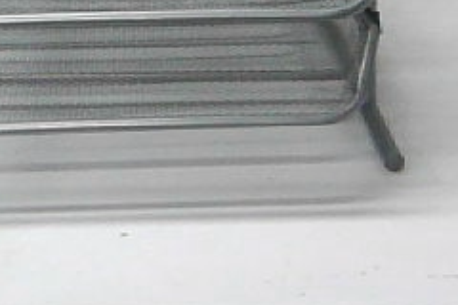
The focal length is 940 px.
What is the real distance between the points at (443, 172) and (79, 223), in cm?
19.6
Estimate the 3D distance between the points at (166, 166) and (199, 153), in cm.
2.3
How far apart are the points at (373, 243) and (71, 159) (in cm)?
17.3
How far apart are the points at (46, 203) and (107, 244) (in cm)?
5.1
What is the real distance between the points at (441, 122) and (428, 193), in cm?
8.7
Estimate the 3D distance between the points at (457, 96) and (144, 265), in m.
0.264
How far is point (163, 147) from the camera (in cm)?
53.2
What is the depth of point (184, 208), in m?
0.470
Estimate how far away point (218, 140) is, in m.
0.536
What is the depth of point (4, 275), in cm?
41.8
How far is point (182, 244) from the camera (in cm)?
43.9
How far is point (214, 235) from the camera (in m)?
0.446
